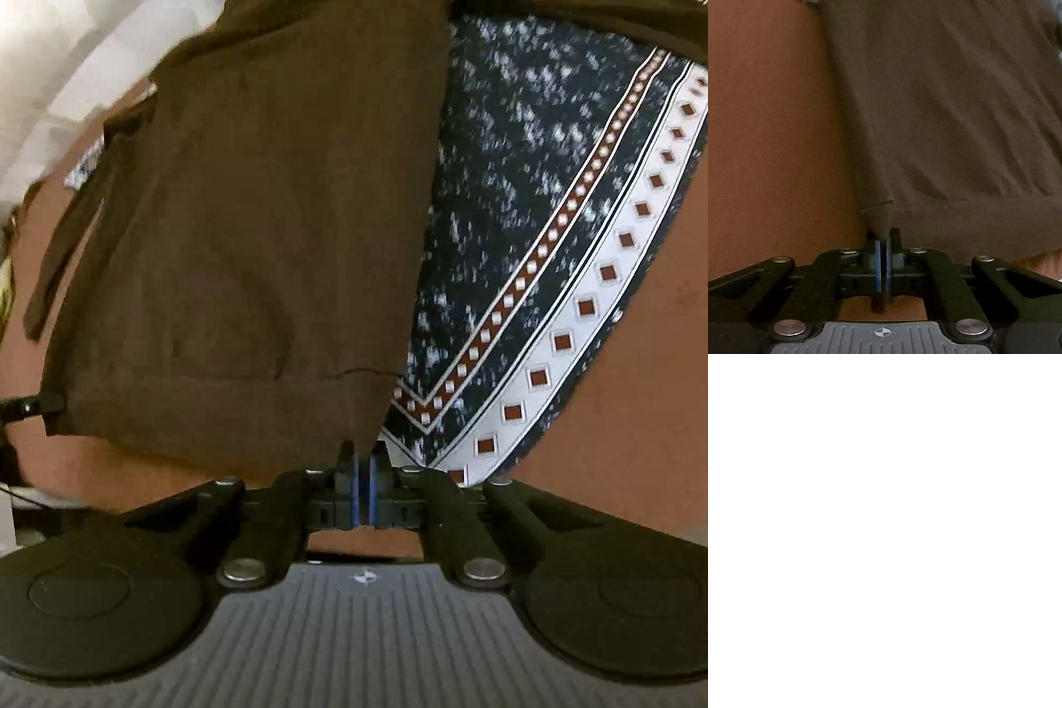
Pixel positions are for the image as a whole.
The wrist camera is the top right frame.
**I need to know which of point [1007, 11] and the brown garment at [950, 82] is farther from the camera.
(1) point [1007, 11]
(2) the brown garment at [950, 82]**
1

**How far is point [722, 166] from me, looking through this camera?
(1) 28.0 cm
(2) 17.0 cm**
2

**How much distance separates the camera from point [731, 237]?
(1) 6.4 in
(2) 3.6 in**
1

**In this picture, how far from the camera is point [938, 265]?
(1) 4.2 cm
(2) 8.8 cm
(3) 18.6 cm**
2

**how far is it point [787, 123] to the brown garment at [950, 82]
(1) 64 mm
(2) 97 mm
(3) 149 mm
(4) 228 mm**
3

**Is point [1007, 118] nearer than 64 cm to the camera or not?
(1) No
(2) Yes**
2

